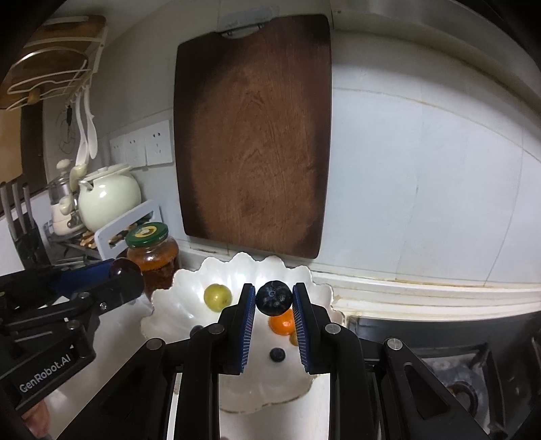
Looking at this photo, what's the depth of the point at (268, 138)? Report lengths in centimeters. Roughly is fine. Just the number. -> 27
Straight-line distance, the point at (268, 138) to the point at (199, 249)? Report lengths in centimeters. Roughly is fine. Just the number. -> 29
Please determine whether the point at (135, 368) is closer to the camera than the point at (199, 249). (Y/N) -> Y
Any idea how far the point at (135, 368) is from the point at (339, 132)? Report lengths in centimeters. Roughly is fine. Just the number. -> 32
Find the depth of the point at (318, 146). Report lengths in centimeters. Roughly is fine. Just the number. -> 26
